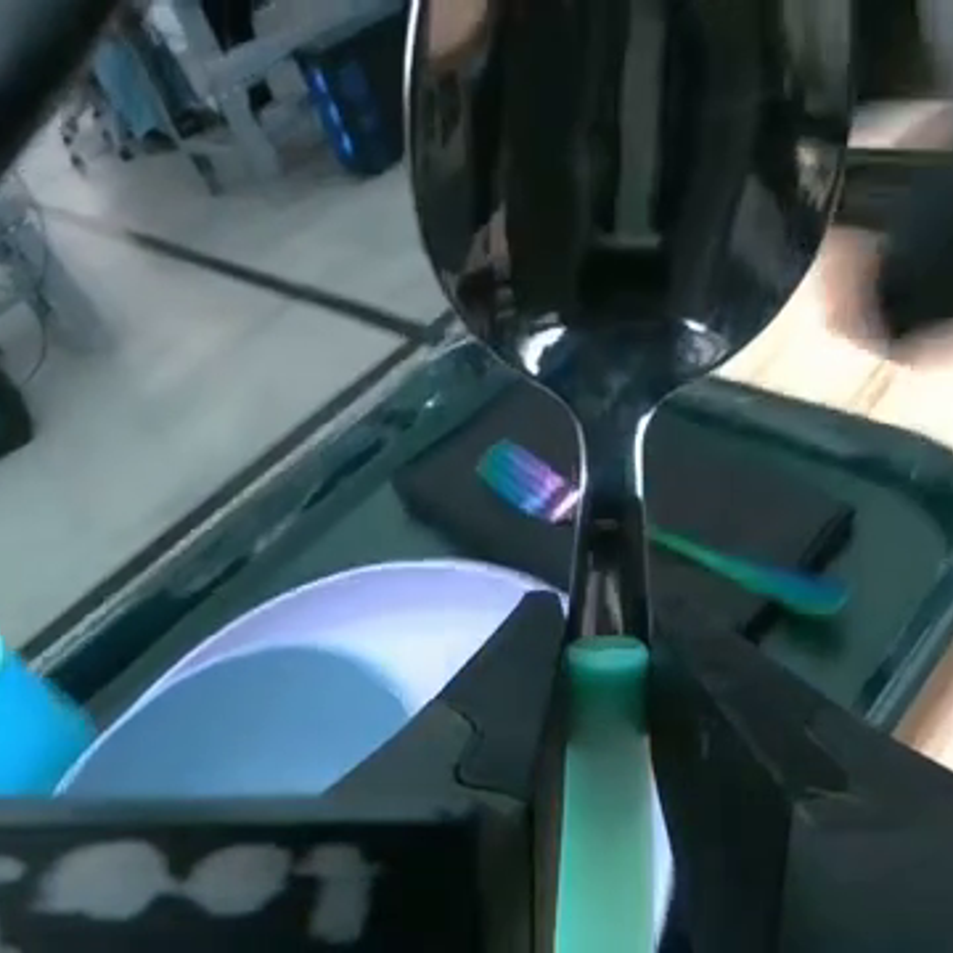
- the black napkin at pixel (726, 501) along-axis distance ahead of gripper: 28.0 cm
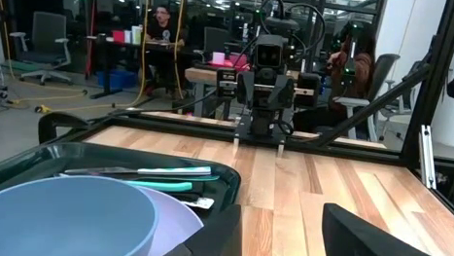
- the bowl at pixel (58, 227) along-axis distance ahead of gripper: 17.3 cm
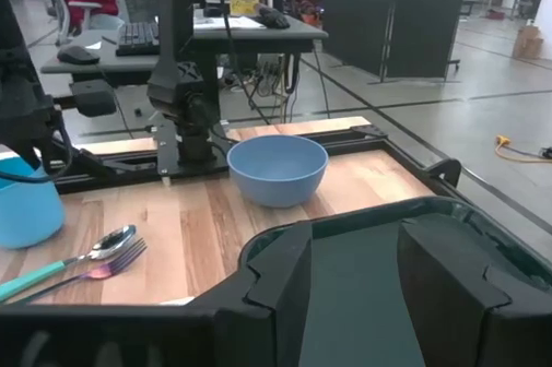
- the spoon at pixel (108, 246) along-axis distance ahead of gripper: 27.2 cm
